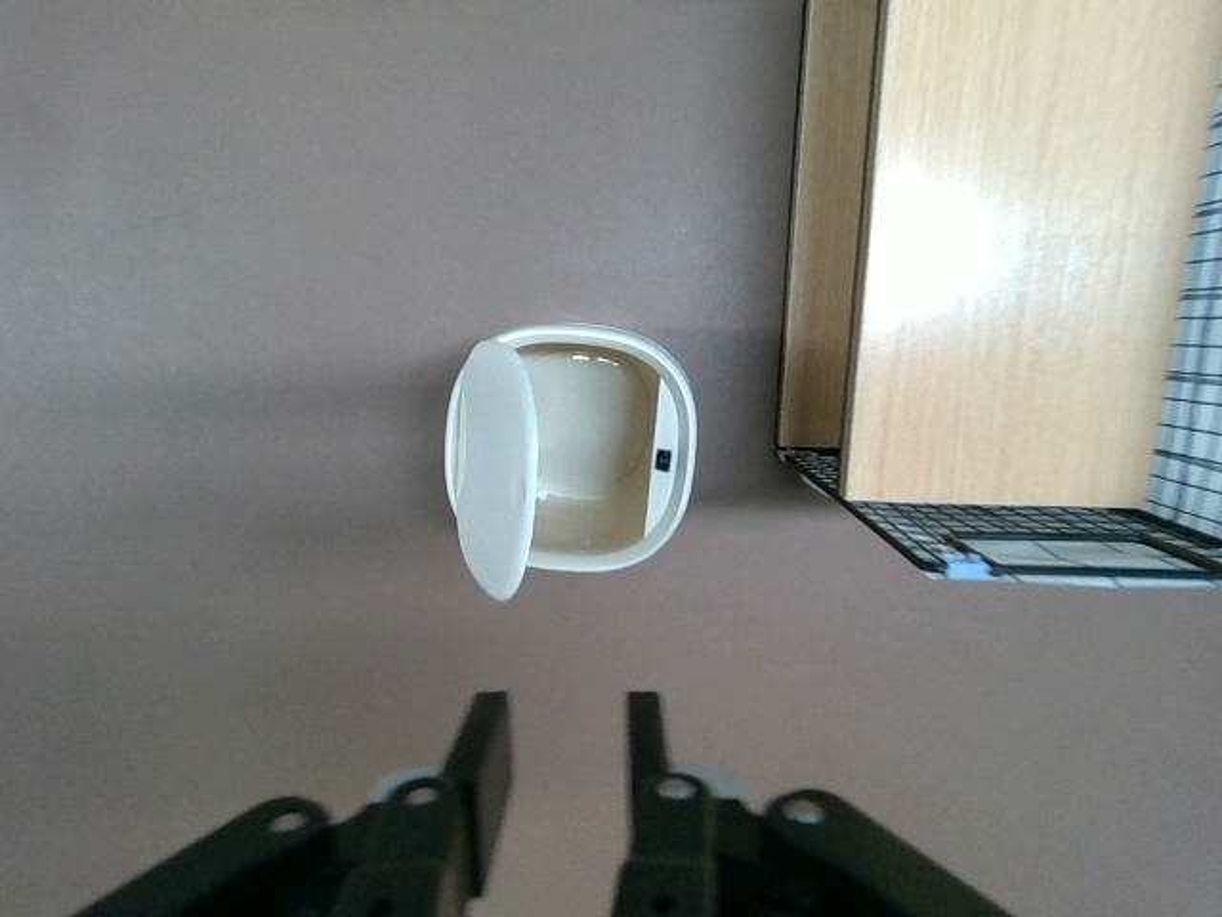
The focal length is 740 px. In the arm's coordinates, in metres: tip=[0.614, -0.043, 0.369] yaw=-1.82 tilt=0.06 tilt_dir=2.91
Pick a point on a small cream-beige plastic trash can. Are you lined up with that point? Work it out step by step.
Small cream-beige plastic trash can: at (573, 455)
Spot straight below the gripper: (606, 440)
Error right in the image ≈ -0.023 m
Error up in the image ≈ -0.011 m
Image right, in the arm's axes = (cos(yaw), sin(yaw)) = (cos(-1.82), sin(-1.82)) = (-0.247, -0.969)
Image up, in the arm's axes = (-sin(yaw), cos(yaw)) = (0.969, -0.247)
Move = error right · image right + error up · image up = -0.023 · (-0.247, -0.969) + (-0.011) · (0.969, -0.247) = (-0.005, 0.025) m
Target = tip + move = (0.614, -0.043) + (-0.005, 0.025) = (0.609, -0.018) m
Distance to move = √((-0.005)² + 0.025²) = 0.025 m
Lined up (within 0.02 m)? 0.025 ≥ 0.02, so no
